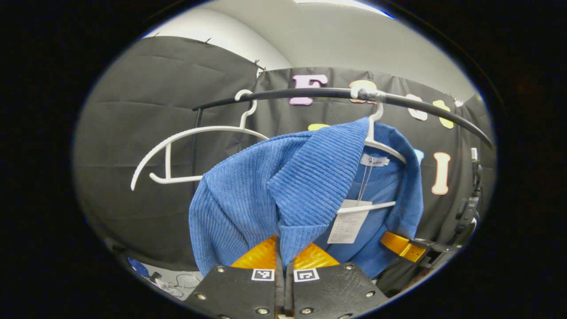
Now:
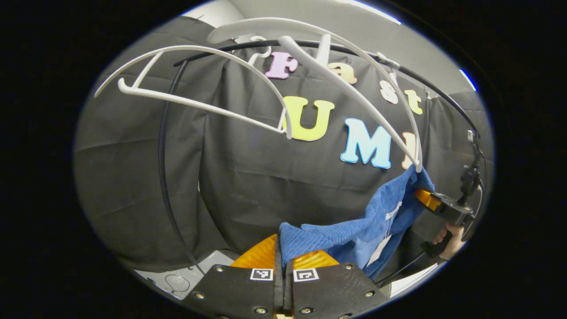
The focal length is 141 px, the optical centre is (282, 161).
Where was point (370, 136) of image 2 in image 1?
hidden
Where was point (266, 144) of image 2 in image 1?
hidden
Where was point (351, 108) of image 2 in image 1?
hidden
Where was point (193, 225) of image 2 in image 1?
hidden
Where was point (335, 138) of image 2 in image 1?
hidden
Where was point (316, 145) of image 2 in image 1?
hidden
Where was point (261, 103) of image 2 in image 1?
[288, 131]
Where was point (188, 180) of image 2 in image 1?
hidden
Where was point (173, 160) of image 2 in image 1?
hidden
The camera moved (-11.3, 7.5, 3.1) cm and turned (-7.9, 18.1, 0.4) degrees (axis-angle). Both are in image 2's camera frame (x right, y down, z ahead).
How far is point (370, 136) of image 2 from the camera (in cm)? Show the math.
Same point in image 1: hidden, so can't triangulate
Depth by eye: about 78.3 cm
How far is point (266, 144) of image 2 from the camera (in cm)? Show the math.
Same point in image 1: hidden, so can't triangulate
Depth by eye: about 82.1 cm
